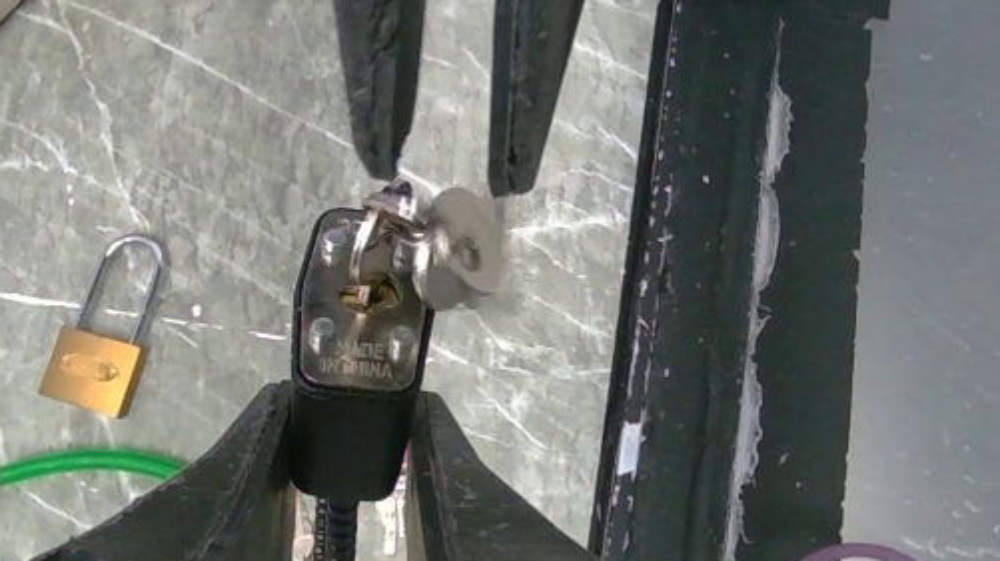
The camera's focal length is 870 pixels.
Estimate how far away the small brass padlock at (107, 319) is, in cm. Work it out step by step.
Physical span ≈ 11.5 cm
Edges: (81, 405), (135, 234)
Span in the image = sqrt((135 - 81)^2 + (405 - 234)^2) = 179 px
Depth = focal length * physical span / span in the image = 870 * 11.5 / 179 = 55.9 cm
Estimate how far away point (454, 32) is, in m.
0.559
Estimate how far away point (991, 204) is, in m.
0.477
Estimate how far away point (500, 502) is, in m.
0.094
